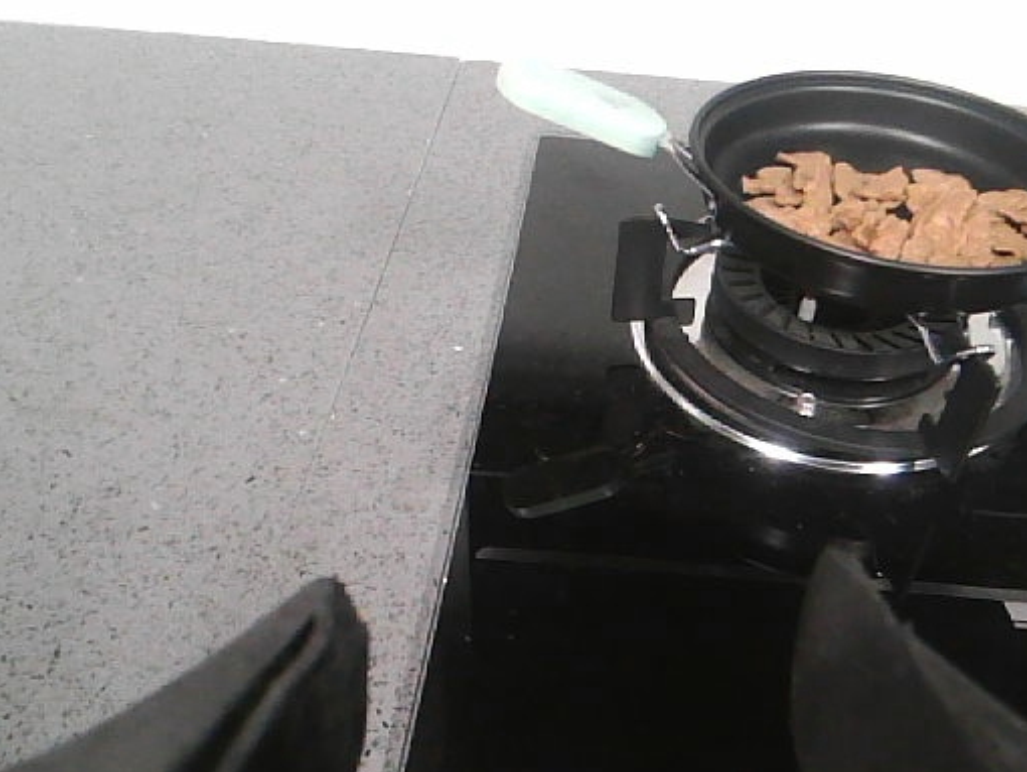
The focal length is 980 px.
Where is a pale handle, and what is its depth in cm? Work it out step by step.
Position in the image: (587, 105)
Endpoints: (500, 71), (662, 137)
Span in the image = √((662 - 500)² + (137 - 71)²) = 175 px
Actual span ≈ 6.3 cm
Distance from the camera = focal length · actual span / span in the image = 980 · 6.3 / 175 = 35.3 cm
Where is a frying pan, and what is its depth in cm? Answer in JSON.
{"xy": [876, 123], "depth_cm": 45.8}
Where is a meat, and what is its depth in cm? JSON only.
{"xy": [921, 214], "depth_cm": 39.4}
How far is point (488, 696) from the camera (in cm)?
30.8
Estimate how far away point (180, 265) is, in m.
0.467
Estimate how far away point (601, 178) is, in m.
0.545
